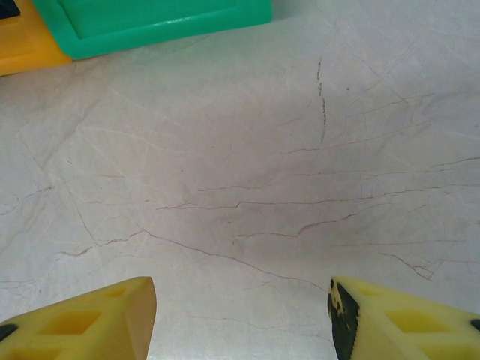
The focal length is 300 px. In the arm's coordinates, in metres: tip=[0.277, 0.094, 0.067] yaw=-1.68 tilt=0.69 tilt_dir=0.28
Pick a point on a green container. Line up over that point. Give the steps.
Green container: at (88, 28)
Going straight down, the gripper lands at: (275, 270)
Error right in the image: about -0.087 m
Error up in the image: about 0.125 m
Image right, in the arm's axes = (cos(yaw), sin(yaw)) = (cos(-1.68), sin(-1.68)) = (-0.109, -0.994)
Image up, in the arm's axes = (-sin(yaw), cos(yaw)) = (0.994, -0.109)
Move = error right * image right + error up * image up = -0.087 * (-0.109, -0.994) + 0.125 * (0.994, -0.109) = (0.134, 0.073) m
New position = tip + move = (0.277, 0.094) + (0.134, 0.073) = (0.411, 0.167) m
Distance to move = sqrt(0.134^2 + 0.073^2) = 0.153 m
Already lined up (within 0.02 m)? 0.153 >= 0.02, so no
